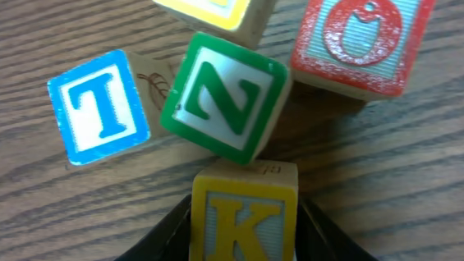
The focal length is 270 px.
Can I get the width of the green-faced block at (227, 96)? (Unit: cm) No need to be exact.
Around 3cm, I'd say.
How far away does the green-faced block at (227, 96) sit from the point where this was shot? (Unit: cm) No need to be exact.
About 7cm.
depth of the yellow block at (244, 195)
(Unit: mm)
Maybe 74mm.
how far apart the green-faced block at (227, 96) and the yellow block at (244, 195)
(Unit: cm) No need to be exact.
I'd say 3cm.
